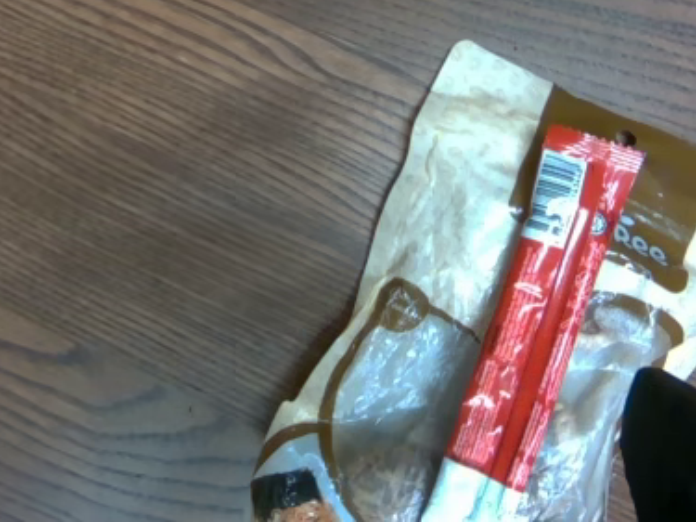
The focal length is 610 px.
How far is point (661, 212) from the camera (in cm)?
22.7
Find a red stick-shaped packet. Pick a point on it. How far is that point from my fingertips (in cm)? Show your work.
Where the fingertips would meet: at (291, 403), depth ≈ 9.5 cm
Red stick-shaped packet: at (589, 168), depth ≈ 21.2 cm
Forward = object depth - fingertip depth = 21.2 - 9.5 = 11.7 cm
Right of the fingertips ≈ 10.4 cm
Down from the fingertips ≈ -4.1 cm
Distance = √(forward² + right² + down²) = √(11.7² + 10.4² + (-4.1)²) = 16.2 cm
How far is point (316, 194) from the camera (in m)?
0.254
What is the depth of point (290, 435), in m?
0.235
